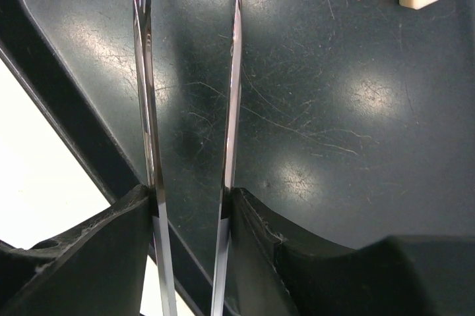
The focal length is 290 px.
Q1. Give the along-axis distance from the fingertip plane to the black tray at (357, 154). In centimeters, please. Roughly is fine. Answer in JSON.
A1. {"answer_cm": 4}

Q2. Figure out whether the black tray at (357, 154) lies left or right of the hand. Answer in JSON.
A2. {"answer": "right"}

